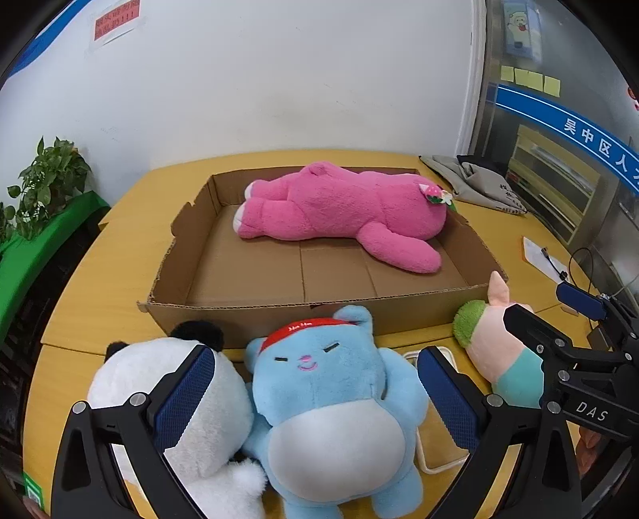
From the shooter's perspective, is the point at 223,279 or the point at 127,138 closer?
the point at 223,279

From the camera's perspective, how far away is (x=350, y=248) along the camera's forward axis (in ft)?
1.35

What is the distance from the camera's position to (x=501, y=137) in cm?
72.8

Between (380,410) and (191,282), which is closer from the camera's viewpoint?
(380,410)

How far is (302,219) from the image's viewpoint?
383 millimetres

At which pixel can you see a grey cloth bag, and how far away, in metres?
(479,183), 0.617 metres

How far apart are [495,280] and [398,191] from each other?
20.5 cm

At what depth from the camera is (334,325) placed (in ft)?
0.71

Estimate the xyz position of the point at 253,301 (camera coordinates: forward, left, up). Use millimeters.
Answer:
(327, 87, -37)

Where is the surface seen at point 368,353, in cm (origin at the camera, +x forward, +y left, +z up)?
(19.6, -4.3, -6.6)

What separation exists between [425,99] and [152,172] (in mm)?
1102

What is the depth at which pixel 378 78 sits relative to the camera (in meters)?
0.65

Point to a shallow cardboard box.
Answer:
(247, 311)

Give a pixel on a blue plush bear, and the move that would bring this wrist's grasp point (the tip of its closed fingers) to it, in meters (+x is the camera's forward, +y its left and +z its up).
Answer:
[331, 399], offset (0.030, -0.010, -0.055)

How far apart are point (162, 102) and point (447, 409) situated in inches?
40.72

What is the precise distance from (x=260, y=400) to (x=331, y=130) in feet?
2.86

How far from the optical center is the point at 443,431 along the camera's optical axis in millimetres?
202

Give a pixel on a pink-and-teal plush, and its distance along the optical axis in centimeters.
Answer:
(499, 351), 20.9 centimeters

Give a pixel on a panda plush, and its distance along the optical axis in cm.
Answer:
[134,368], 14.1 cm

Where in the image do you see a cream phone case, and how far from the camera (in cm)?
(435, 451), 18.7 cm

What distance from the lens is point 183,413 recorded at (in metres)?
0.07

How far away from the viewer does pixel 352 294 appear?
34.2cm

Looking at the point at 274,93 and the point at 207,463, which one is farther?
the point at 274,93
